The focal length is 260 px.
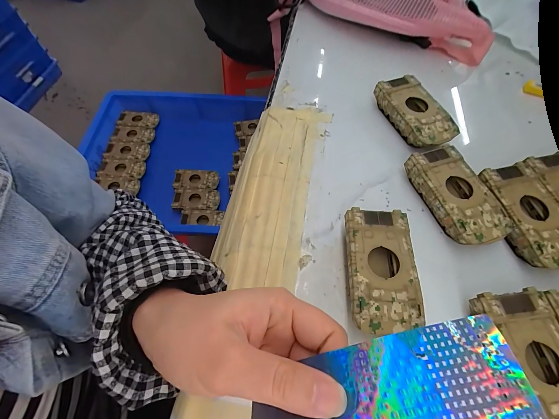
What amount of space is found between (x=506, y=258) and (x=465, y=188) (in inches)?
2.75

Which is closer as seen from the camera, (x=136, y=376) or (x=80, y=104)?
(x=136, y=376)

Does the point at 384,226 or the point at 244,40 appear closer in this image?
the point at 384,226

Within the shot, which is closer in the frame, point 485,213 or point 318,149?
point 485,213

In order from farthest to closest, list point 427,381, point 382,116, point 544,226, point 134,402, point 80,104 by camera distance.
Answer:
point 80,104 → point 382,116 → point 544,226 → point 134,402 → point 427,381

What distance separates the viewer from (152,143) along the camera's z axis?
2.062 ft

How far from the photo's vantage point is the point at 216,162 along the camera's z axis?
687mm

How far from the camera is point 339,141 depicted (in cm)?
28.7

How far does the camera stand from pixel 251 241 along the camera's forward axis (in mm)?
221

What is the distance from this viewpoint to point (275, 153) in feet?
0.877

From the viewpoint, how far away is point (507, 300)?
187 mm

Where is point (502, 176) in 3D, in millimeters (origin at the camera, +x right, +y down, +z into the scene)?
(205, -30, 238)

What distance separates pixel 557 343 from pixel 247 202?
250mm

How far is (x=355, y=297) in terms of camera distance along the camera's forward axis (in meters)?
0.188

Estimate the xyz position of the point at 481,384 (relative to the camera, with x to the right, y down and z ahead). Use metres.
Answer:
(0.081, 0.070, 0.104)

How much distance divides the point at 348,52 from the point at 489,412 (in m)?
0.452

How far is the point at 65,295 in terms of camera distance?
6.82 inches

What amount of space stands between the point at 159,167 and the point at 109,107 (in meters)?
0.192

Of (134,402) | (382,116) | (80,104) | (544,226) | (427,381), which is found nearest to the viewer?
(427,381)

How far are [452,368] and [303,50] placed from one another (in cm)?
42.0

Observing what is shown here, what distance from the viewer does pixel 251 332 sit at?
14.4 cm

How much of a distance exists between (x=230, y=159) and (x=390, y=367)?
2.052ft

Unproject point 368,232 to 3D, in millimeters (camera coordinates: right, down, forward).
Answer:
(72, 19, 211)
